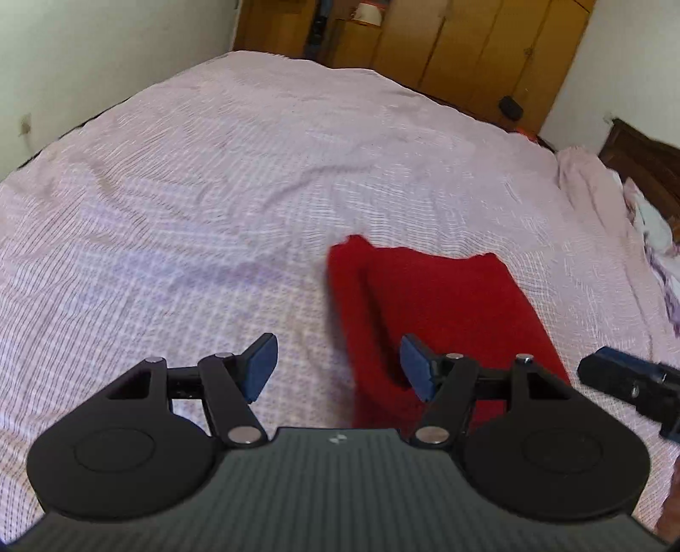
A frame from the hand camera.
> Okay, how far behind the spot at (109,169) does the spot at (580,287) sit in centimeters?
10.1 centimeters.
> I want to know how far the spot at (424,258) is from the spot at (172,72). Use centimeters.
264.8 centimeters.
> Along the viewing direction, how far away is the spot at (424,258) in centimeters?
36.9 centimeters.
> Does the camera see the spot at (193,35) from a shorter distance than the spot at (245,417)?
No.
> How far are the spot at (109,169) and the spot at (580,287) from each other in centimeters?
79.6 centimeters.
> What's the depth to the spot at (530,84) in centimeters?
208.9 centimeters.
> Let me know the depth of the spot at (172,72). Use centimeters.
194.1 centimeters.
